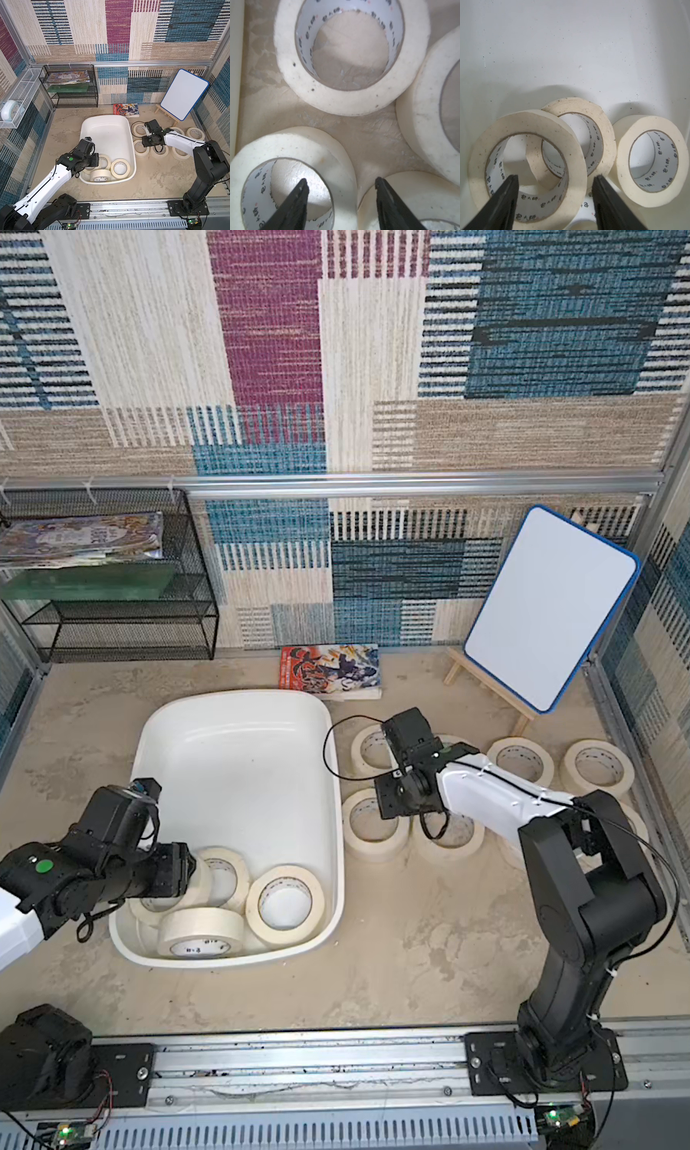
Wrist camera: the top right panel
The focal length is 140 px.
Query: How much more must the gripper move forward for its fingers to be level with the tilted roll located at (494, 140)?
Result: 3.6 centimeters.
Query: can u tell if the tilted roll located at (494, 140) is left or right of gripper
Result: Left.
